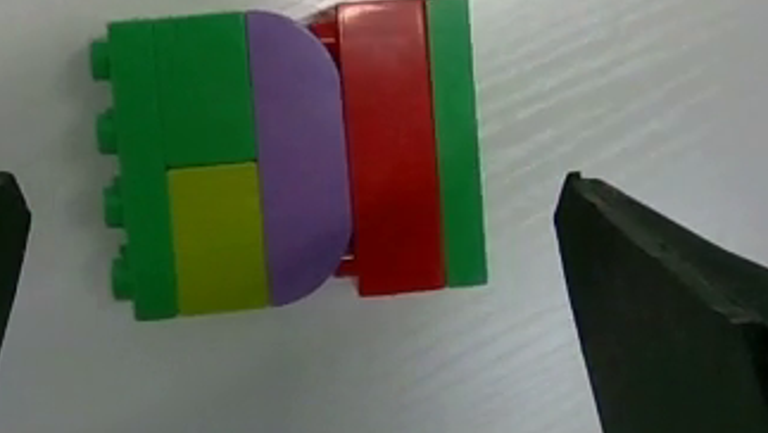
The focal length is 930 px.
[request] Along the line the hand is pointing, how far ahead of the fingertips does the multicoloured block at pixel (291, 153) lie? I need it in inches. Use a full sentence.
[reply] The gripper's remaining advance to be level with the multicoloured block at pixel (291, 153) is 1.3 in.
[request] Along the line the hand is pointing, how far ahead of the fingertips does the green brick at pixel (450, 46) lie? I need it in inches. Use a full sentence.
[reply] The gripper's remaining advance to be level with the green brick at pixel (450, 46) is 2.0 in.
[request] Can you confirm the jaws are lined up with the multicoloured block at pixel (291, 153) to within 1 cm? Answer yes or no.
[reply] No
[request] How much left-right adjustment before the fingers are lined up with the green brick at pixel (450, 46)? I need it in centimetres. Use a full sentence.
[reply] In the left-right direction, the green brick at pixel (450, 46) is displaced from the claw by 3.3 cm right.
